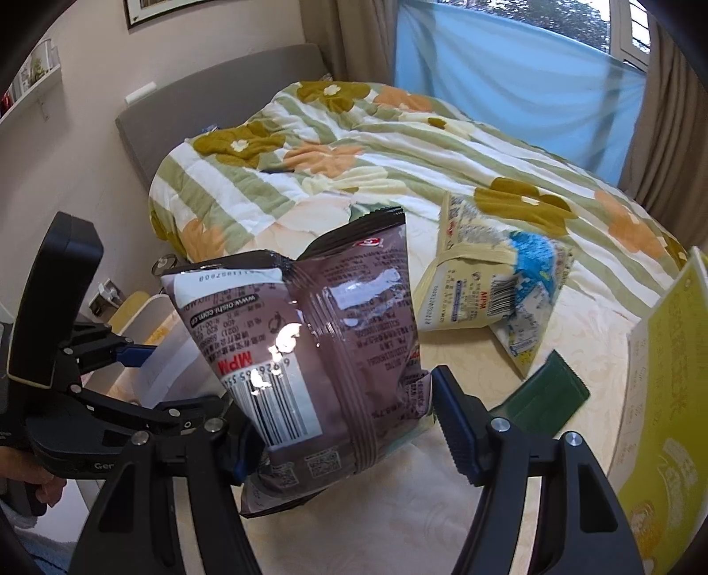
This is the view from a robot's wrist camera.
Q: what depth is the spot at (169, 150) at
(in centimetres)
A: It's about 70.4 centimetres away.
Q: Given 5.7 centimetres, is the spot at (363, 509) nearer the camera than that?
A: No
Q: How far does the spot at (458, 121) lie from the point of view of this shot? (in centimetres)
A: 78.9 centimetres from the camera.
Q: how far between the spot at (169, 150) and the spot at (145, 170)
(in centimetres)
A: Roughly 11.2 centimetres in a straight line.
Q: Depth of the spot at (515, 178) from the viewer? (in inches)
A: 23.6 inches or so.
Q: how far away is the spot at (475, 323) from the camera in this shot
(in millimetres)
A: It's about 160 millimetres away.
